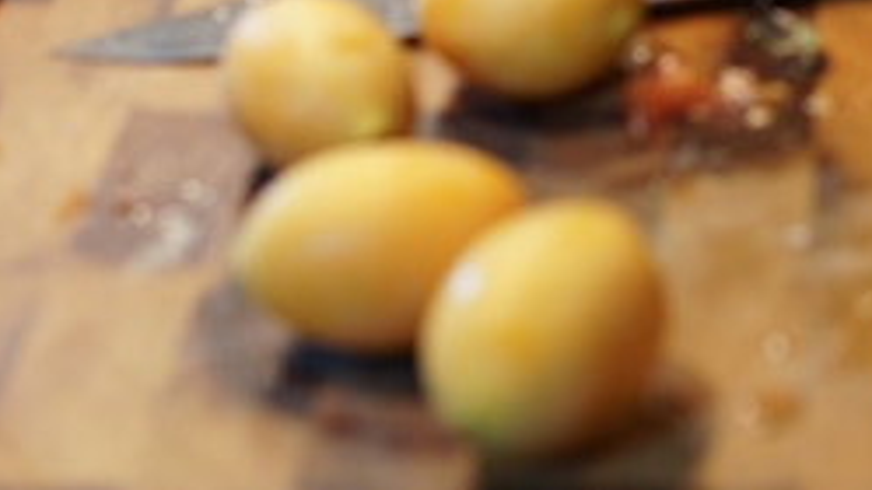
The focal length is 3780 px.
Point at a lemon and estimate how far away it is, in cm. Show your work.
Position in the image: (369, 236)
Endpoints: (246, 292), (509, 169)
Size in pixels = √((509 - 246)² + (292 - 169)²) = 290 px
Physical size ≈ 6.8 cm
Distance from the camera = focal length × physical size / size in pixels = 3780 × 6.8 / 290 = 88.6 cm
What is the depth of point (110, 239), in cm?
92.5
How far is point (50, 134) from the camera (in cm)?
96.0
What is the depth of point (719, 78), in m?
0.965
